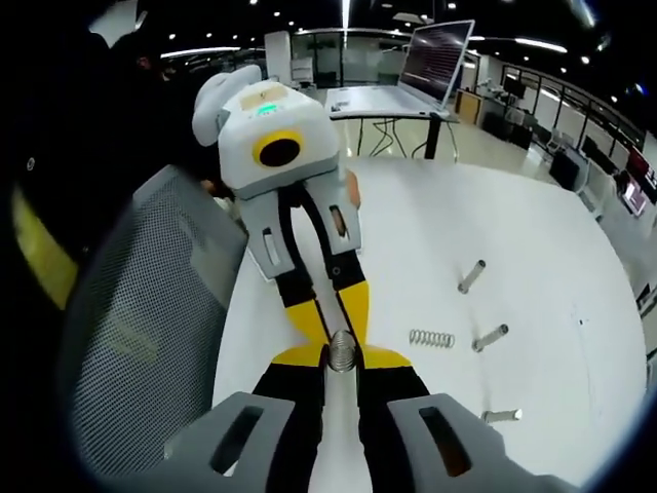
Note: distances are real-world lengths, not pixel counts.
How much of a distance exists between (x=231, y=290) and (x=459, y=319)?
0.315 meters

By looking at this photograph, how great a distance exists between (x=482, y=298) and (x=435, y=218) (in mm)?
162

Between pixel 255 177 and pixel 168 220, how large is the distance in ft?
0.588

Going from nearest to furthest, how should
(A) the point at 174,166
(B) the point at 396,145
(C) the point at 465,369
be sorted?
1. (C) the point at 465,369
2. (A) the point at 174,166
3. (B) the point at 396,145

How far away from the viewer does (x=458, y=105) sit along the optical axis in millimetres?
3560

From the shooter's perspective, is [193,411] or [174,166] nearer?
[193,411]

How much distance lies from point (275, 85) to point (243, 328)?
24.5cm

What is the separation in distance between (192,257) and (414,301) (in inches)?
11.24

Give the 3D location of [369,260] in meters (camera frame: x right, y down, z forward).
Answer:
(0.043, 0.012, 0.293)

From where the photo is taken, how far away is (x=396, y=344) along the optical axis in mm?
217

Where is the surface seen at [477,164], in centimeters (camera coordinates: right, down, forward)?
(177.0, -109.1, 217.9)

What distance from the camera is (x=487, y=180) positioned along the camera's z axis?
44.7cm

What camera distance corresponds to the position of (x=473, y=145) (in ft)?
8.725

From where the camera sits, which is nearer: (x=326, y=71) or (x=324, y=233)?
(x=324, y=233)

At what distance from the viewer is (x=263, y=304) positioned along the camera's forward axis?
0.826 feet

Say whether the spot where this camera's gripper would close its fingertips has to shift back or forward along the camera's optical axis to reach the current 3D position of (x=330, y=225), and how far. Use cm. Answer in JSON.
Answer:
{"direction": "forward", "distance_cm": 2.1}

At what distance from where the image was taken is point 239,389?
0.600 ft

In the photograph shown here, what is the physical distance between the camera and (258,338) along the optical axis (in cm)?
22.4

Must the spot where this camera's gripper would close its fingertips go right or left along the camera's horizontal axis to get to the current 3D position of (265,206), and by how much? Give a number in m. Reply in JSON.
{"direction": "left", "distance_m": 0.054}

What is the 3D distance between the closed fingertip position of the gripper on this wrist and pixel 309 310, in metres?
0.034

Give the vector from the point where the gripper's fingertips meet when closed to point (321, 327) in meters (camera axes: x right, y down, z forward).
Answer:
(-0.014, -0.012, 0.011)

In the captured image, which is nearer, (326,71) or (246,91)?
(246,91)

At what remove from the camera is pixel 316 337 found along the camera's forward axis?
0.445 ft

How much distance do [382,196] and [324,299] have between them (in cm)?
22.8

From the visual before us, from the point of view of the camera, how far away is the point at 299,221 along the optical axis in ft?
1.139

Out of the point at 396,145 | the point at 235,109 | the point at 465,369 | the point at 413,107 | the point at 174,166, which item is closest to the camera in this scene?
the point at 235,109

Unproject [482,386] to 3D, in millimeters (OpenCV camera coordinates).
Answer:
(165, 154, 170)
